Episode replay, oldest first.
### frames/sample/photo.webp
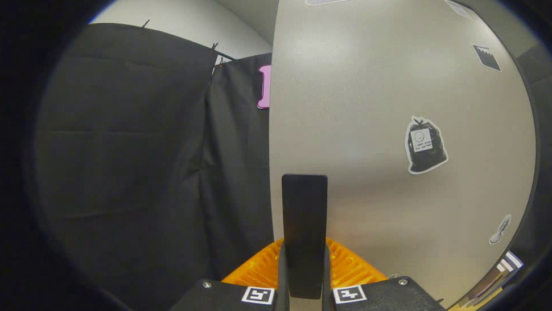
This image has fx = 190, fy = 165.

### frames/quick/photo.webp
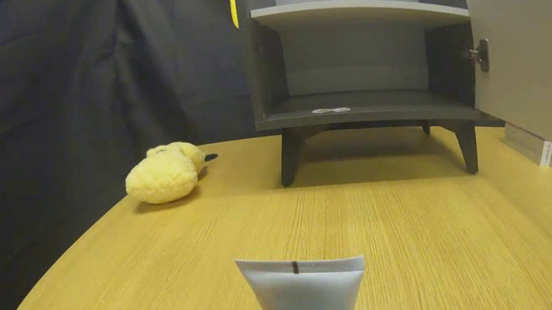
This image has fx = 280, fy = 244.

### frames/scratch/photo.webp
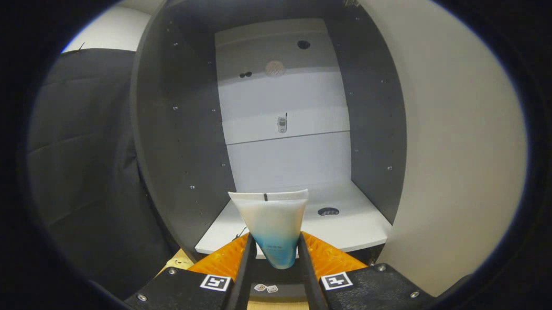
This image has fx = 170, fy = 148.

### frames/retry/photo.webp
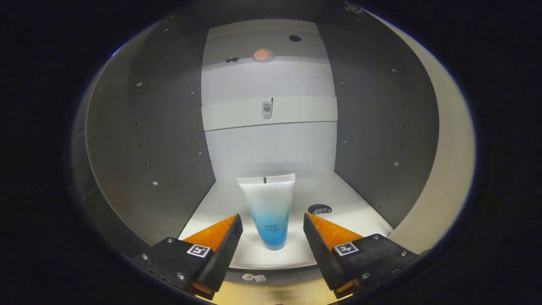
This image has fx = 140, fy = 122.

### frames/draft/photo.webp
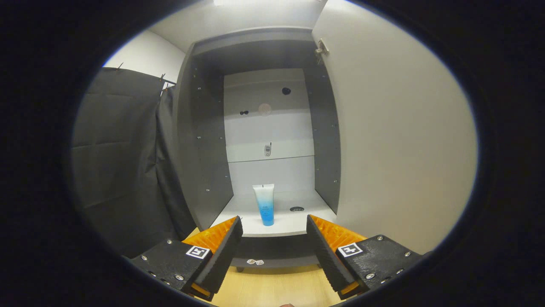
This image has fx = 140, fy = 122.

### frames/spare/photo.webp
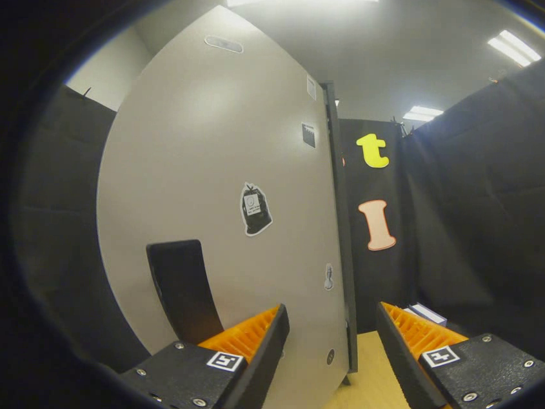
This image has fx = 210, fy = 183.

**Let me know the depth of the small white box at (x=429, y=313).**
The depth is 37 cm.

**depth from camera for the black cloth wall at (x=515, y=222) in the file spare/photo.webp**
About 36 cm from the camera.

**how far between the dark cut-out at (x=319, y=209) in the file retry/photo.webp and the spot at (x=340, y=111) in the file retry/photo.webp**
Best guess: 26 cm.

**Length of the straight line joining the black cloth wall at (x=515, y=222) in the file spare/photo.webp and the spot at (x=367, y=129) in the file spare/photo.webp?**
Estimated: 105 cm.

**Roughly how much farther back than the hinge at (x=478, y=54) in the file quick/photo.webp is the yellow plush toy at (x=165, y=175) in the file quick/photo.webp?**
14 cm.

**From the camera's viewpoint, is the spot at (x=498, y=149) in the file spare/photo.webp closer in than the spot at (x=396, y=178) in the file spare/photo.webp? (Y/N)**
Y

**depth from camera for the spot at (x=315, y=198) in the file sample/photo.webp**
11 cm, roughly.

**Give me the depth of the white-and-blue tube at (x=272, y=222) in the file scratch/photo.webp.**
The depth is 10 cm.

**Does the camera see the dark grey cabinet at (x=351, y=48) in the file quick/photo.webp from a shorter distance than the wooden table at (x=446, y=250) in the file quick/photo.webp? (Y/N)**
N

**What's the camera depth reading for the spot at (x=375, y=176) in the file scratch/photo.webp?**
Approximately 30 cm.

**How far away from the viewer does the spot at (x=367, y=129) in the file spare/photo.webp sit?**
117 cm.

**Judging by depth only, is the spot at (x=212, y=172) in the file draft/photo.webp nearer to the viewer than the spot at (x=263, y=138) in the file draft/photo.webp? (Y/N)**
Y

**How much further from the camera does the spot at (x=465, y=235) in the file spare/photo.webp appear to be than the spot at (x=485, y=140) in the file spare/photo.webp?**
Roughly 13 cm farther from the camera.

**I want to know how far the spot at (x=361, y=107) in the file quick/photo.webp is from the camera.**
Roughly 38 cm from the viewpoint.

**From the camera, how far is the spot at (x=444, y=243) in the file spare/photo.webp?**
Depth: 75 cm.

